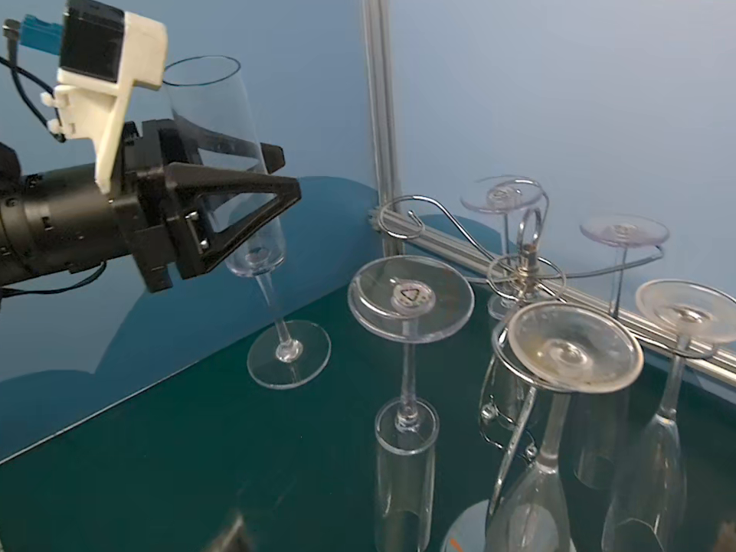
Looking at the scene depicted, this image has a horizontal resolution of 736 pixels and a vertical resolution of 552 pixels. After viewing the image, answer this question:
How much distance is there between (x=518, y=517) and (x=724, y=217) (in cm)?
49.2

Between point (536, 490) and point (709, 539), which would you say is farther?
point (709, 539)

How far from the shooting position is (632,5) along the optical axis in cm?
57.9

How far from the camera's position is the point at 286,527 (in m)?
0.604

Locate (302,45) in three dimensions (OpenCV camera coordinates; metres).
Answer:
(-0.099, -0.361, 0.887)

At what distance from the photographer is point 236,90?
344 millimetres

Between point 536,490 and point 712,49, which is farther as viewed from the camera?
point 712,49

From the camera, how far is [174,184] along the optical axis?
1.081 ft

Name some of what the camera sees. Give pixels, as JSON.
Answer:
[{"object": "clear wine glass", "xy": [209, 103]}, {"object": "chrome wine glass rack", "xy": [524, 267]}]

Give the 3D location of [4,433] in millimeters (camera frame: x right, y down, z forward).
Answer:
(-470, 196, 820)

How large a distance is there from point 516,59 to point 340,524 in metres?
0.632

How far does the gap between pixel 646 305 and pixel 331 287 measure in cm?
80.2

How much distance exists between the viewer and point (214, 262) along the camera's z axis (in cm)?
35.9

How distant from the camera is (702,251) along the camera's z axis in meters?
0.613

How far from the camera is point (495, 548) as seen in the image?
32.0 cm

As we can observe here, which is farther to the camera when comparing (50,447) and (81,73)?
(50,447)

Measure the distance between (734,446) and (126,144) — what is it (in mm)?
701

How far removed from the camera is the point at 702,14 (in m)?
0.518
